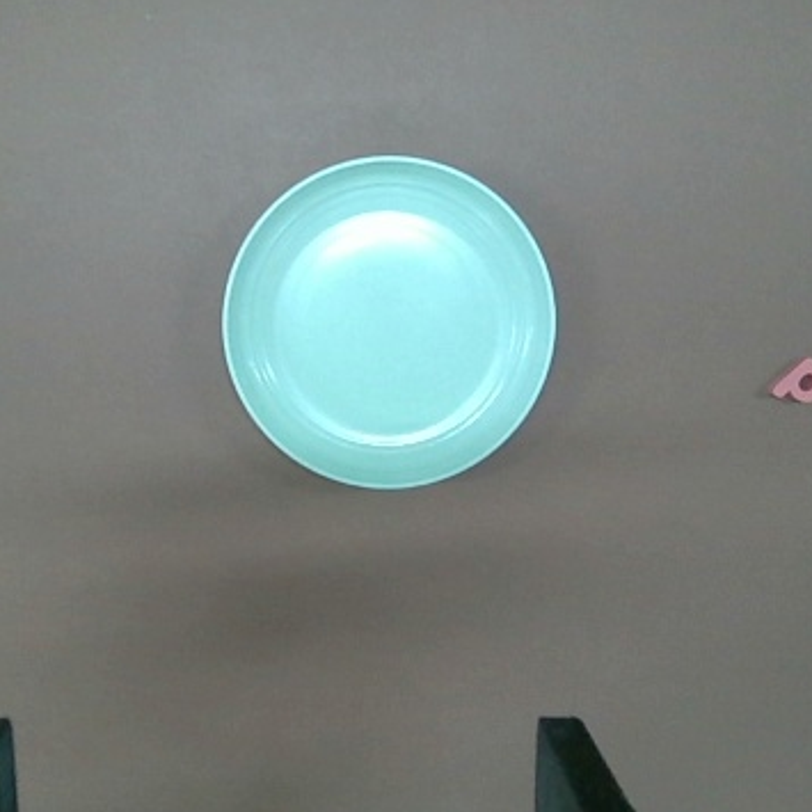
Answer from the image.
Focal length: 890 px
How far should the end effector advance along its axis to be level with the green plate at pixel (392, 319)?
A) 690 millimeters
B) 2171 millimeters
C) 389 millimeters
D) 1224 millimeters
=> C) 389 millimeters
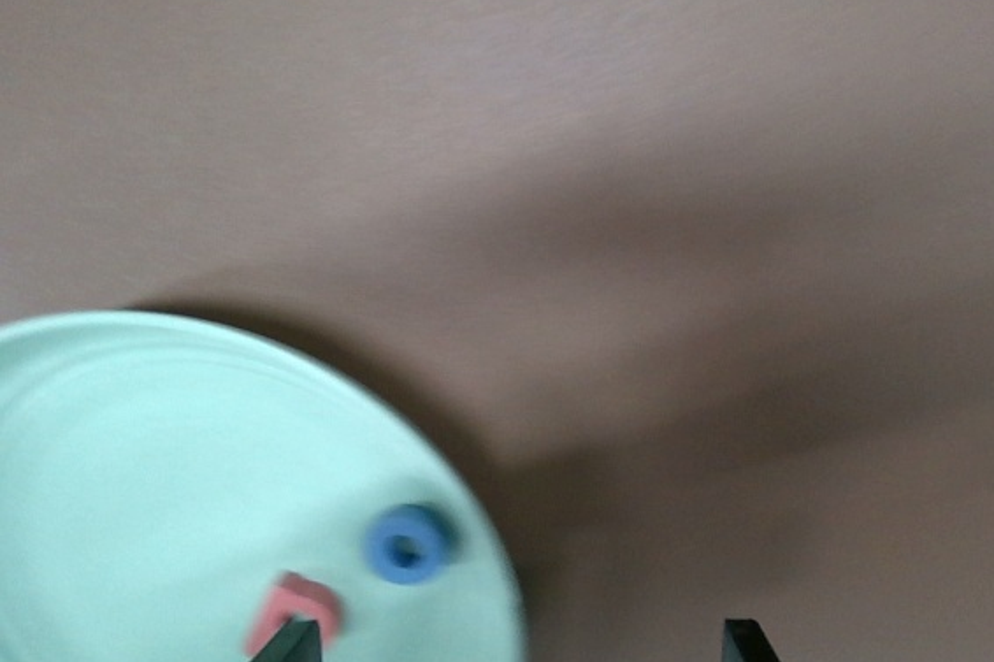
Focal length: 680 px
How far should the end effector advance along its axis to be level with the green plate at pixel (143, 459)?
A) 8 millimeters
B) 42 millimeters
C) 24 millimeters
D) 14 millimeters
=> B) 42 millimeters
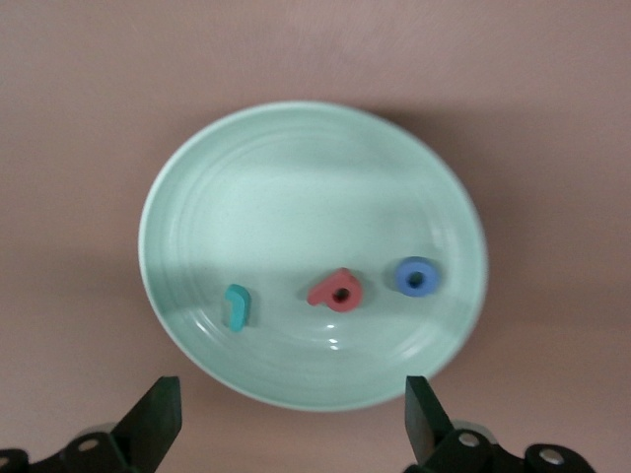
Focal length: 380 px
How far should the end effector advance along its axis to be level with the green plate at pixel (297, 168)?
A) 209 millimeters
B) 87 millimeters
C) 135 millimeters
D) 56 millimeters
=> D) 56 millimeters
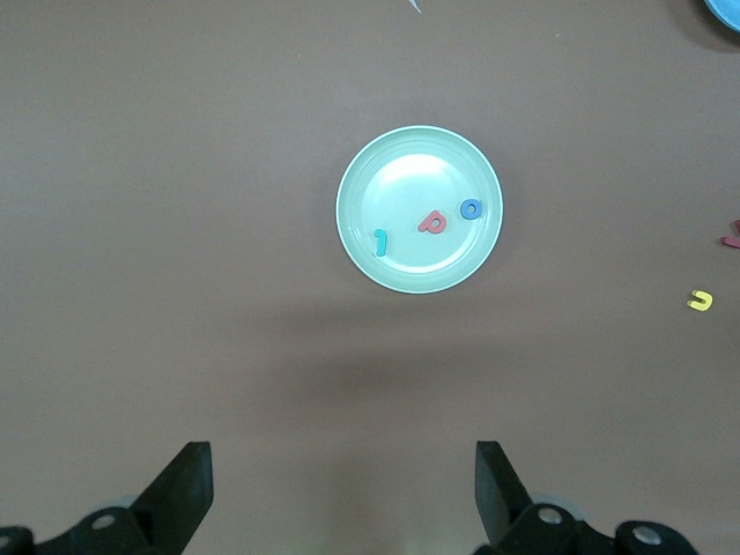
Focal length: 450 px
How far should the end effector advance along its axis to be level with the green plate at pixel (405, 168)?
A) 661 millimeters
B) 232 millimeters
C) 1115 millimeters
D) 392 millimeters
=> D) 392 millimeters
